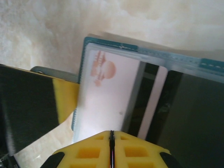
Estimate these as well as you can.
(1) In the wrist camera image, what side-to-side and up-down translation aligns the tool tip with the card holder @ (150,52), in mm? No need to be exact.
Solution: Right: 26 millimeters, then up: 52 millimeters
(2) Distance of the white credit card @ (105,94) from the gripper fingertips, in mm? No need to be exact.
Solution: ~31 millimeters
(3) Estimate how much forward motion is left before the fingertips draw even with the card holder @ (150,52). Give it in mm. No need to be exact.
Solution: ~25 millimeters
